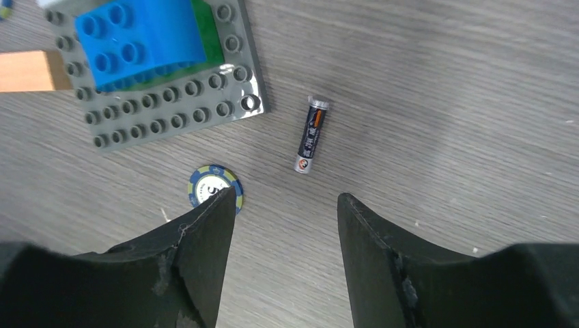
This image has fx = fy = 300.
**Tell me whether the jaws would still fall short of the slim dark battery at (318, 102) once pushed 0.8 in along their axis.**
Yes.

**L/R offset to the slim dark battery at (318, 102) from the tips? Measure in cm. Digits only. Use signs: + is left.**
-1.7

